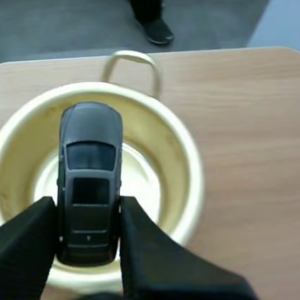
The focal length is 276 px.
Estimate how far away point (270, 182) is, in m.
0.278
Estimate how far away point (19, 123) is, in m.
0.225
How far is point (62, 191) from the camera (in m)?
0.104
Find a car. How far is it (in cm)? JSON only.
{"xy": [89, 172], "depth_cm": 10.3}
